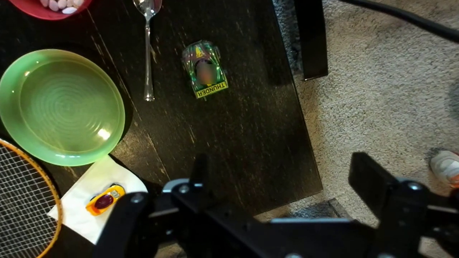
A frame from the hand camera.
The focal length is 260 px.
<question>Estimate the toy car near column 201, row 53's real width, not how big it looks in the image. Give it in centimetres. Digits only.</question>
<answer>5.0</answer>
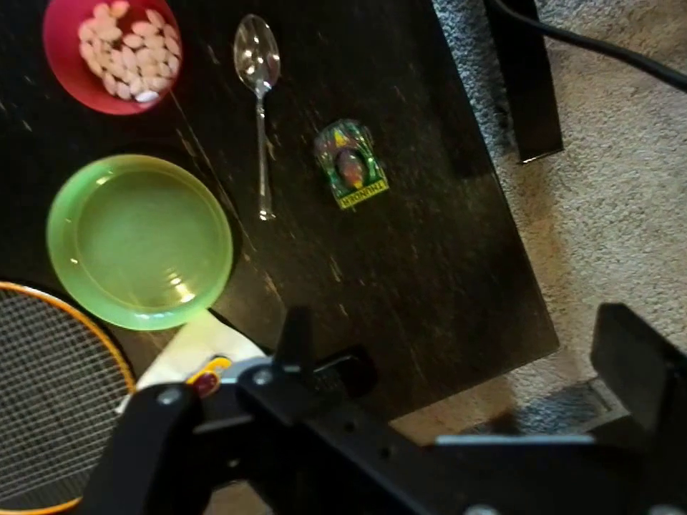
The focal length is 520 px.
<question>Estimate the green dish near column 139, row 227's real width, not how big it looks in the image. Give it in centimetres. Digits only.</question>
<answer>18.9</answer>
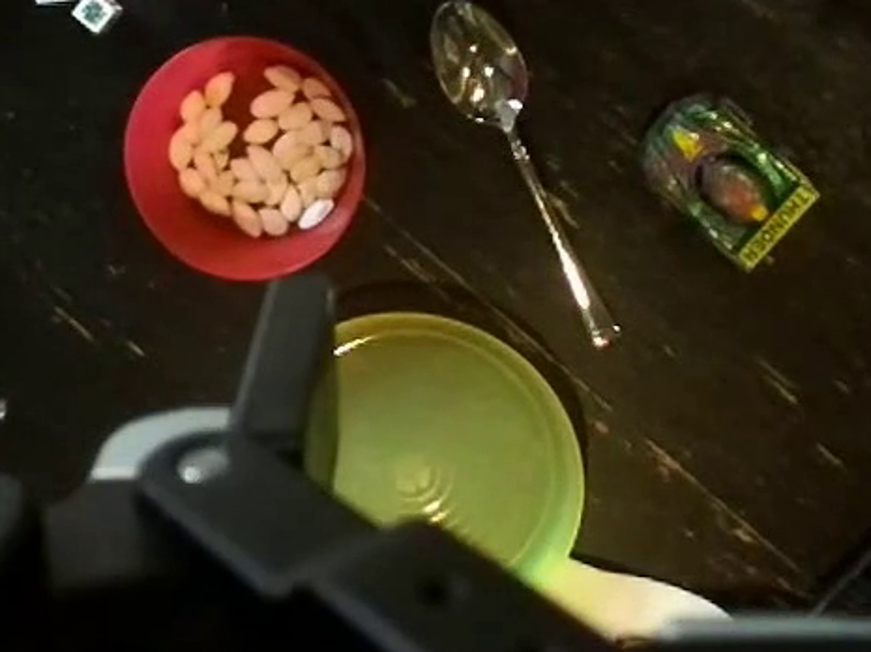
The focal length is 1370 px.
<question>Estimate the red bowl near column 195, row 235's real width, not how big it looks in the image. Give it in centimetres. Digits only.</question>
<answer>12.6</answer>
